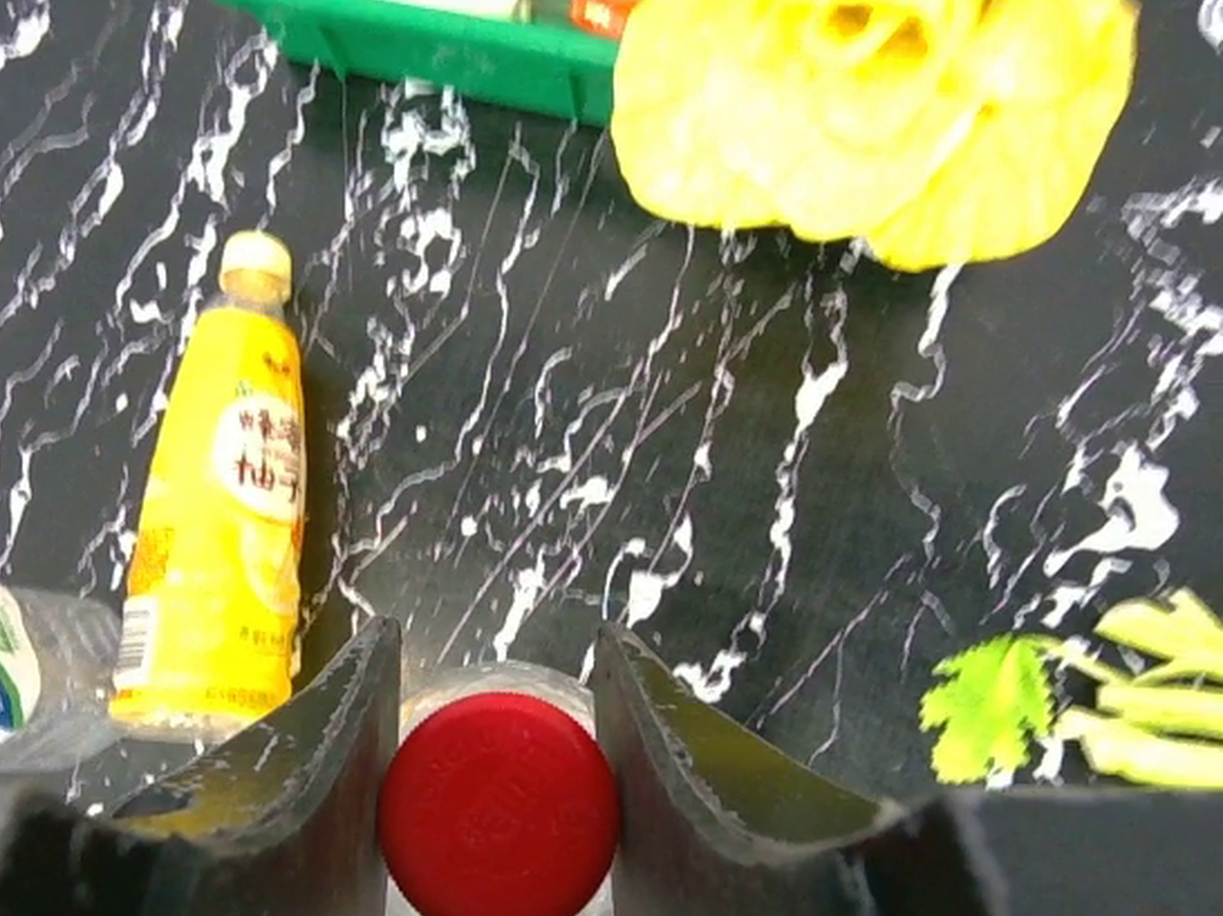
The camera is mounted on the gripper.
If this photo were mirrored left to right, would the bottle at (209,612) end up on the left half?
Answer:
no
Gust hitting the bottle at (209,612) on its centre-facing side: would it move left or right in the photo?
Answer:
left
